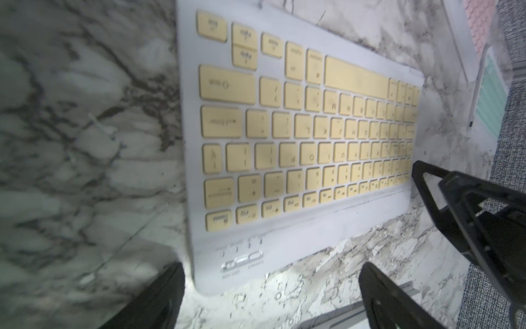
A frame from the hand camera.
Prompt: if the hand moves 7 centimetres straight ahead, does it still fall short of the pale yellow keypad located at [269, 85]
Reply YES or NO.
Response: NO.

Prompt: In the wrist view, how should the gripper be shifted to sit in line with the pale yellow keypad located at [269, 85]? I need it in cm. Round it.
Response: 0 to the right and 8 up

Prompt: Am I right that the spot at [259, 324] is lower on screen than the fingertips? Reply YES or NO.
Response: YES.

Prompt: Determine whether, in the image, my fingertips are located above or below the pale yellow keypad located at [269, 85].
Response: Below.

